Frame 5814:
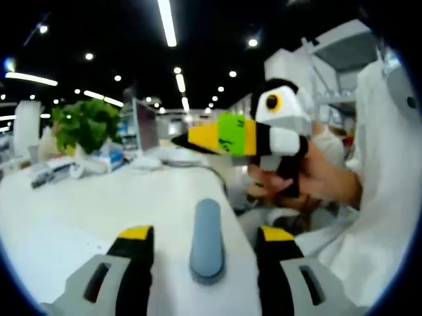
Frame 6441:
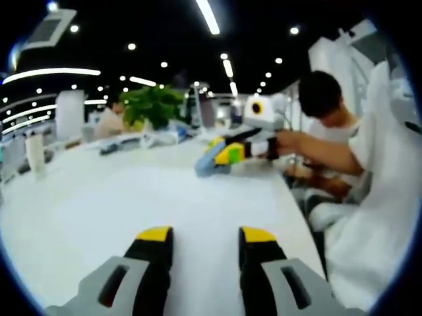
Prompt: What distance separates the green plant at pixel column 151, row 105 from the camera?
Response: ~47.7 cm

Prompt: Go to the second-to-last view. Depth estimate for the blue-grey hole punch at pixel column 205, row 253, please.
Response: ~8.0 cm

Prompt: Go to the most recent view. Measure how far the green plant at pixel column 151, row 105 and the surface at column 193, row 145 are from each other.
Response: ~22.9 cm

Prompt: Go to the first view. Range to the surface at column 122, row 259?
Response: ~5.3 cm

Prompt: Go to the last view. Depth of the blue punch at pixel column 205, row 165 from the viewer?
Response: ~22.2 cm

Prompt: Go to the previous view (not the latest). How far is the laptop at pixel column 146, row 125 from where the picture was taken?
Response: ~58.8 cm

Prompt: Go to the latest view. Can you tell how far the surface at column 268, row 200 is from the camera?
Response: ~17.7 cm

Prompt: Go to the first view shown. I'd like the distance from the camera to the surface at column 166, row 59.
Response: ~266.5 cm

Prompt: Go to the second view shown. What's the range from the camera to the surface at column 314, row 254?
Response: ~8.0 cm

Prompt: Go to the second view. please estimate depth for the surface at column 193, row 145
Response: ~53.4 cm

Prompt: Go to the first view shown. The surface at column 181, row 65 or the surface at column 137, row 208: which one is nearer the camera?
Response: The surface at column 137, row 208

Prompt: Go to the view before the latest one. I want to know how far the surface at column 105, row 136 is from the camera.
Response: ~36.9 cm

